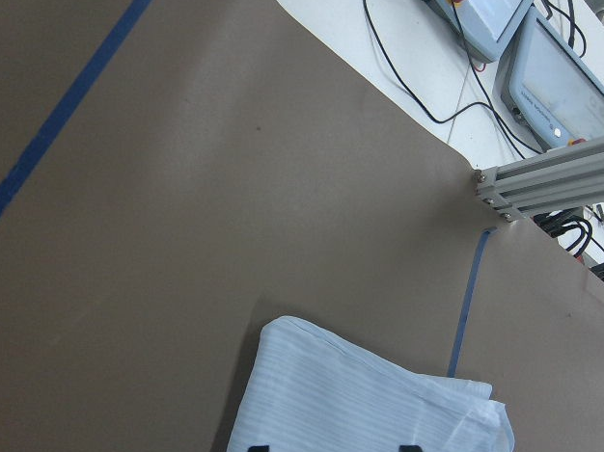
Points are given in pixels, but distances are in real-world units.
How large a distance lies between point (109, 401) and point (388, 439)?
0.760ft

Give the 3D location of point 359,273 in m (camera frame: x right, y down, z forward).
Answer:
(0.051, 0.042, 0.398)

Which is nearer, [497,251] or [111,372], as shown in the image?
[111,372]

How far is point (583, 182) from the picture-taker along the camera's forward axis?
414mm

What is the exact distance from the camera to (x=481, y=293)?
480 millimetres

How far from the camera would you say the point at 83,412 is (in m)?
0.269

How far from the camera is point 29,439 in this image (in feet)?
0.829

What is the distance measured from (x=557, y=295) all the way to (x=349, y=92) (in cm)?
36.9

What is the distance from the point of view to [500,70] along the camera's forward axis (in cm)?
75.8

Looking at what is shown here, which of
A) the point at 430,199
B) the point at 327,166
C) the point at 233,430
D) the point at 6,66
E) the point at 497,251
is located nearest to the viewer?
the point at 6,66

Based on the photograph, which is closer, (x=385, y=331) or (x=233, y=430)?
(x=233, y=430)

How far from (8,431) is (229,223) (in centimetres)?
18.4

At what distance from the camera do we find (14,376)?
25.5cm

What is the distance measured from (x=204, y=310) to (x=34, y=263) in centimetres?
11.0

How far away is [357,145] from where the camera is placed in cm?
42.2

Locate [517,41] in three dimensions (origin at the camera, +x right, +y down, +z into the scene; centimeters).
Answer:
(37.1, -31.7, 77.1)

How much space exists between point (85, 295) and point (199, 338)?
80mm

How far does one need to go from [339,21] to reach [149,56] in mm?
328

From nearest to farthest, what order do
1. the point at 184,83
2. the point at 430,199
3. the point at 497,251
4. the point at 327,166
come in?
the point at 184,83
the point at 327,166
the point at 430,199
the point at 497,251

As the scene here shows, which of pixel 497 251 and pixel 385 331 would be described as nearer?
pixel 385 331

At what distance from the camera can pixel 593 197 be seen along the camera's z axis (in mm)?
428

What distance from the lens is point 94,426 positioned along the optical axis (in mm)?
271

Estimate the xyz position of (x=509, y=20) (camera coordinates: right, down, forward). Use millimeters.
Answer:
(343, -340, 739)
